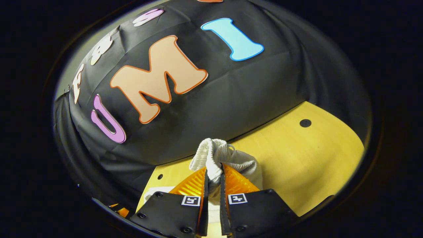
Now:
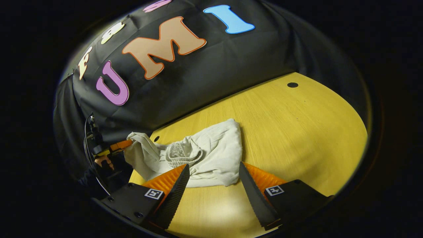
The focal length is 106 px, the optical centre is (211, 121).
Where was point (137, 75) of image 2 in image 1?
[131, 116]
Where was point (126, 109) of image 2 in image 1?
[125, 147]
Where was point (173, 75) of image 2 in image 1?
[172, 120]
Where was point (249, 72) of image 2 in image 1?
[259, 110]
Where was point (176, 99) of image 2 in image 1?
[177, 144]
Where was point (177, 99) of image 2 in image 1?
[179, 144]
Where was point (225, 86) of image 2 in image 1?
[233, 129]
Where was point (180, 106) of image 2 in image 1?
[183, 151]
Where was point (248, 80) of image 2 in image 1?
[258, 119]
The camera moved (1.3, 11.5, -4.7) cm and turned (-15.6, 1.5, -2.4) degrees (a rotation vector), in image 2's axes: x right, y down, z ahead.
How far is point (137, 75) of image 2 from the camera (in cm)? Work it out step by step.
Match in image 1: (131, 116)
Lens distortion: too large to triangulate
Estimated depth ≈ 36.4 cm
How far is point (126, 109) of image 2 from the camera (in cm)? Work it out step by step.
Match in image 1: (125, 147)
Lens distortion: too large to triangulate
Estimated depth ≈ 45.8 cm
